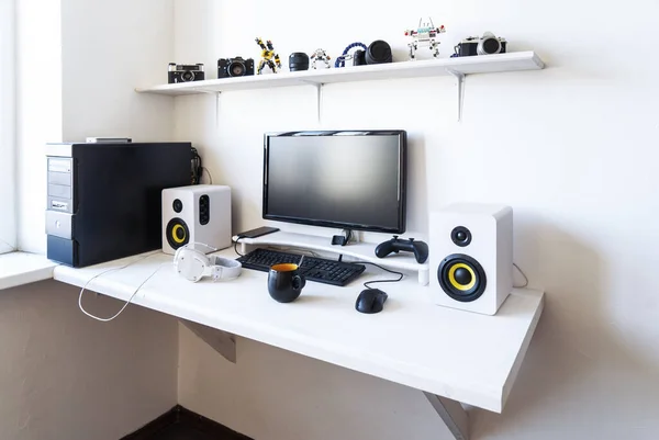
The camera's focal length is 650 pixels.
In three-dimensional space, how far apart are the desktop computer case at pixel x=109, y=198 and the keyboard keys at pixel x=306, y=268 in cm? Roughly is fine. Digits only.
73
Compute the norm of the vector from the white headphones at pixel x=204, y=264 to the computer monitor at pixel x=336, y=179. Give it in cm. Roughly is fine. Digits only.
53
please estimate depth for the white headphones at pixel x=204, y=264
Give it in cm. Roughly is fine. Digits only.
203
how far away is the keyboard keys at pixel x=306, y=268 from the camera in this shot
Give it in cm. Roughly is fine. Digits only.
210
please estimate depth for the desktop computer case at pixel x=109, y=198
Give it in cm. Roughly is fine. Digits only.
222
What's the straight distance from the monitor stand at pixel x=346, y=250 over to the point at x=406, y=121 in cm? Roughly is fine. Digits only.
47
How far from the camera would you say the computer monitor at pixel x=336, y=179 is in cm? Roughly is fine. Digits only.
221
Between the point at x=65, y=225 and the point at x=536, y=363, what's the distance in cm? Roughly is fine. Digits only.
156
